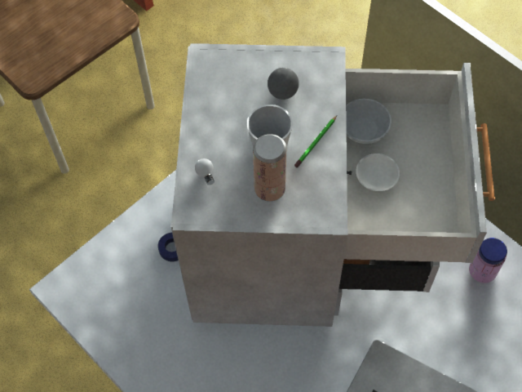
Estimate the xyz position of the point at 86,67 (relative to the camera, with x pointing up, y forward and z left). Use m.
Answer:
(0.469, 3.181, 0.638)

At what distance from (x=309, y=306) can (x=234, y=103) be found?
440 mm

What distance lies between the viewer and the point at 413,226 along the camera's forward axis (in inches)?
63.12

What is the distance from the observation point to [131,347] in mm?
1805

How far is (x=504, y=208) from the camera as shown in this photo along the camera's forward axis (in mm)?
2381

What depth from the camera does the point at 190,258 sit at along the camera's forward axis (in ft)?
5.080

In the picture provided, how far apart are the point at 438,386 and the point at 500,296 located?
0.824ft

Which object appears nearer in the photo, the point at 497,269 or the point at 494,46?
the point at 497,269

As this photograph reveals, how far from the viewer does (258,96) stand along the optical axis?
158.1 centimetres

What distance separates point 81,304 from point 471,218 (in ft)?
2.775

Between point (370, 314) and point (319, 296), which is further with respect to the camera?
point (370, 314)

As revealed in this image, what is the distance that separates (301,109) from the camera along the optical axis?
156.7 cm

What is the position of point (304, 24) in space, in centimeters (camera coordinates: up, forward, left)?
(64.0, 326.5, -16.3)

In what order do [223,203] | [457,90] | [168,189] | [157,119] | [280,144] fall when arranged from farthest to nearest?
[157,119] → [168,189] → [457,90] → [223,203] → [280,144]

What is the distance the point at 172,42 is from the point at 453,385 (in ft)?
6.241

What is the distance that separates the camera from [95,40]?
2.657m

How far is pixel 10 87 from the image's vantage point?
3141mm
